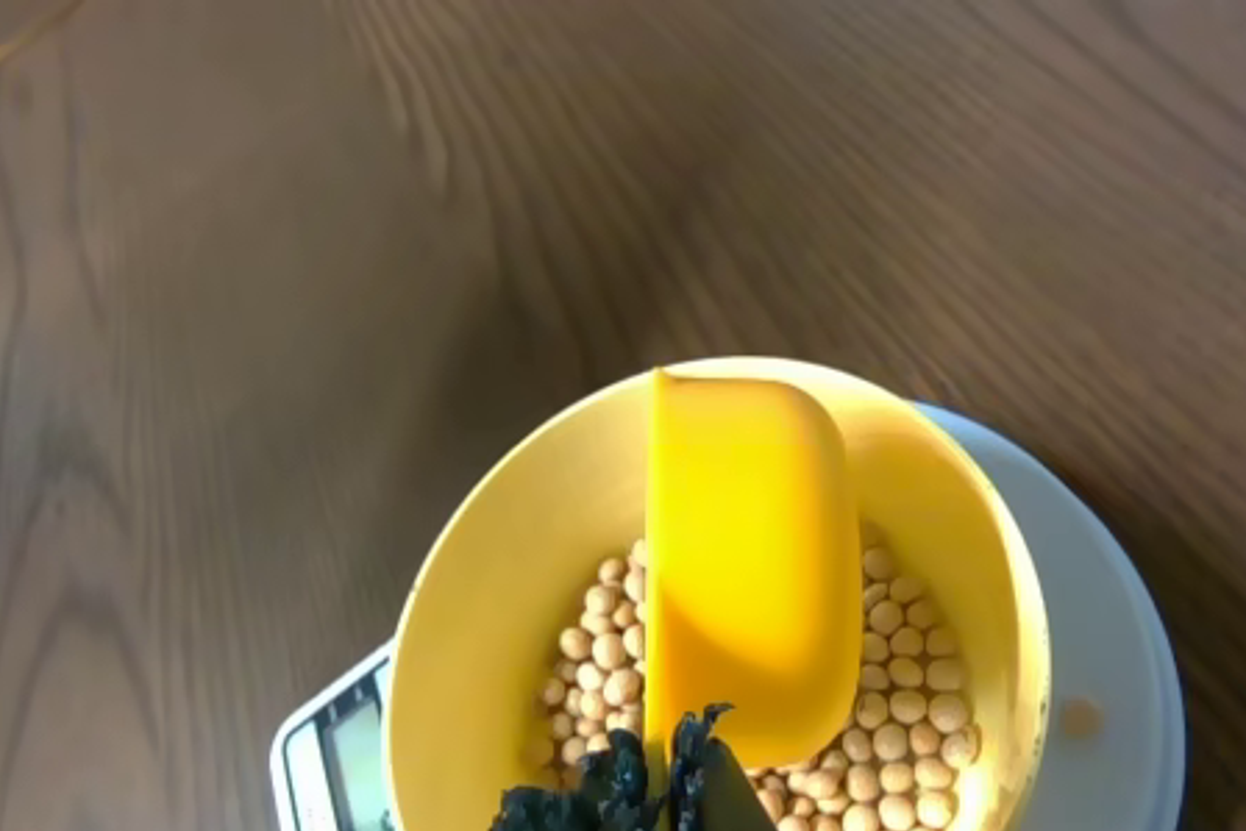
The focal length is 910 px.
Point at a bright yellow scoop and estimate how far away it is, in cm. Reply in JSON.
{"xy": [749, 487], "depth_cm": 13.1}
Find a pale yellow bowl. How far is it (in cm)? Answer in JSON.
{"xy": [546, 518], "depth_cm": 19.7}
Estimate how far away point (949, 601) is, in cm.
17.2
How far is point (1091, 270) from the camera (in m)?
0.253
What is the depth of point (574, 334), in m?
0.321
